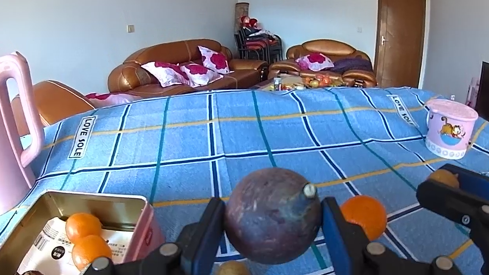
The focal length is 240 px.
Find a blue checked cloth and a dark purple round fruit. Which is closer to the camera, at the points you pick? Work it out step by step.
Blue checked cloth: at (180, 151), depth ≈ 32.1 cm
Dark purple round fruit: at (273, 216), depth ≈ 9.6 cm
Depths: 9.6 < 32.1
Answer: dark purple round fruit
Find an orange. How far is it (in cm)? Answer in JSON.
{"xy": [365, 211], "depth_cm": 19.5}
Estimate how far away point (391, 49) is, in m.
3.597
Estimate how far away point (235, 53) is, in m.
4.024
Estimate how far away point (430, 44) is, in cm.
324.2
